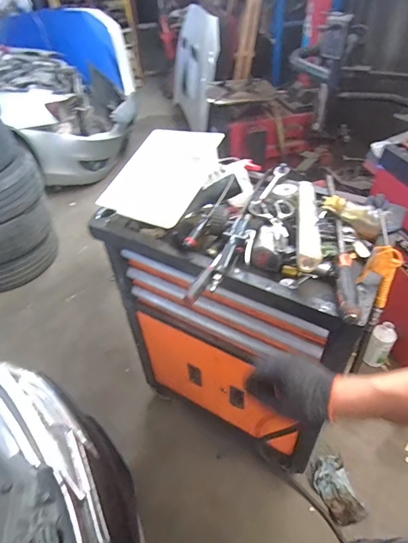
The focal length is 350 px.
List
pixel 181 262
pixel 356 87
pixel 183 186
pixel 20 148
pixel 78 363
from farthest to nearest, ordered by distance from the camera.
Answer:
pixel 356 87 → pixel 20 148 → pixel 78 363 → pixel 183 186 → pixel 181 262

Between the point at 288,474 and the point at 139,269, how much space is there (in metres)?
1.005

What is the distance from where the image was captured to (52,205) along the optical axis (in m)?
2.560

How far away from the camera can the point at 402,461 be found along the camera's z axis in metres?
1.390

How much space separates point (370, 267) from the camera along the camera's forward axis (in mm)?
747

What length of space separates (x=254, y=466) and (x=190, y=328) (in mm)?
783

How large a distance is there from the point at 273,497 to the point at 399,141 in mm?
1569

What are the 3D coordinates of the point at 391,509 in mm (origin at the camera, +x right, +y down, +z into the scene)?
(672, 854, 1272)

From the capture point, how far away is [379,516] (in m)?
1.257

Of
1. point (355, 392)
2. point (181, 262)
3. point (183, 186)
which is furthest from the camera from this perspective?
point (183, 186)

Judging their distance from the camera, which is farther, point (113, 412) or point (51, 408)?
point (113, 412)

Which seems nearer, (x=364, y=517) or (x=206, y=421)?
(x=364, y=517)

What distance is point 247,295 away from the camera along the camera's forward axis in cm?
81.1

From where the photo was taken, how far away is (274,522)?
1.314 meters

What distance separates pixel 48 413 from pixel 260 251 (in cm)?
72.4

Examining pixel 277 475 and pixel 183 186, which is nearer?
pixel 183 186

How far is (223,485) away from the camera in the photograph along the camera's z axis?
1.419 meters

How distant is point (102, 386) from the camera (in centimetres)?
167.3

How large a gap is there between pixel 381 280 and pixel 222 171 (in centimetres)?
60.8

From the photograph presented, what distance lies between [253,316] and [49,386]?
2.165 feet

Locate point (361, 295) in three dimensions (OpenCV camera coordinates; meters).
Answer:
(0.320, 0.049, 0.722)

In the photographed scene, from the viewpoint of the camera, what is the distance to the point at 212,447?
4.957ft

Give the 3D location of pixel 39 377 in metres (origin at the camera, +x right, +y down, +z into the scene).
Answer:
(-0.492, 0.318, 1.059)
